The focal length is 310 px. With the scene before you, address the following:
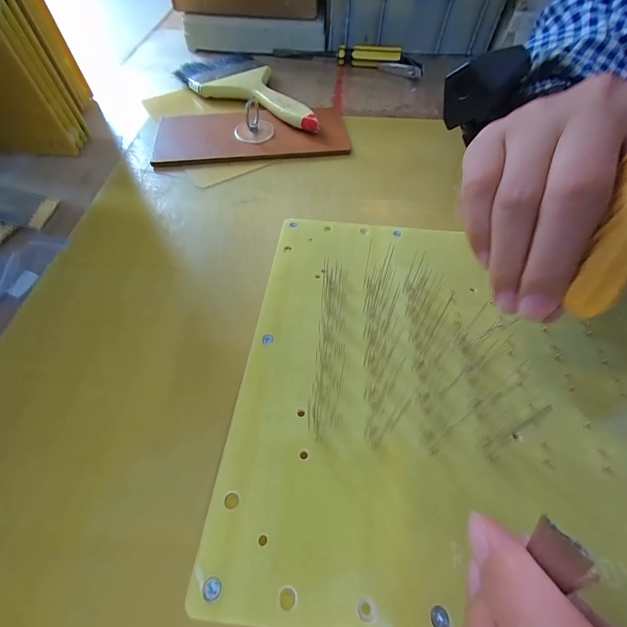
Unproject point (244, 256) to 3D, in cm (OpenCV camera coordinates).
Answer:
(-5.4, -4.5, 24.1)

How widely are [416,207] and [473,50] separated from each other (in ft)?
1.103

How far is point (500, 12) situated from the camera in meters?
0.385

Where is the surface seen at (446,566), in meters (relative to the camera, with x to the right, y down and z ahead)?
(0.043, 0.082, 0.099)

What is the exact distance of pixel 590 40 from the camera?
19.7 centimetres

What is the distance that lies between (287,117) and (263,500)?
337 mm

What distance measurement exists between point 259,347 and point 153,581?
115 mm

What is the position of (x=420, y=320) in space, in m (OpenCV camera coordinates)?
(0.055, 0.004, 0.157)

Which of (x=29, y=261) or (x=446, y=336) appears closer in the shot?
(x=446, y=336)

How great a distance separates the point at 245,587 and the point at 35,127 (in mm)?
400

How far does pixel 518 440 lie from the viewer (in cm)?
12.4

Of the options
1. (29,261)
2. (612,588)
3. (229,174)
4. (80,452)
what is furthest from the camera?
(229,174)

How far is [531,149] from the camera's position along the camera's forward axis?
0.119 metres

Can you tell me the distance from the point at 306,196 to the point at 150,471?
0.232m

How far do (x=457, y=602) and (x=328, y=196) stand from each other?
0.266 meters

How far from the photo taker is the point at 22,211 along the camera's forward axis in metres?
0.256

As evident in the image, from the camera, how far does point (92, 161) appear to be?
1.010 feet

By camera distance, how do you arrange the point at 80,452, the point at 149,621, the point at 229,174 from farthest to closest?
the point at 229,174, the point at 80,452, the point at 149,621

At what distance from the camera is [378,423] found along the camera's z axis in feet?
0.409

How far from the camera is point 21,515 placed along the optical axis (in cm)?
15.1

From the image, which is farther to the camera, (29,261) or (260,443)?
(29,261)

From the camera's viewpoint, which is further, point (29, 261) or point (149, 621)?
point (29, 261)

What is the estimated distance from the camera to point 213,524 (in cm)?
10.4
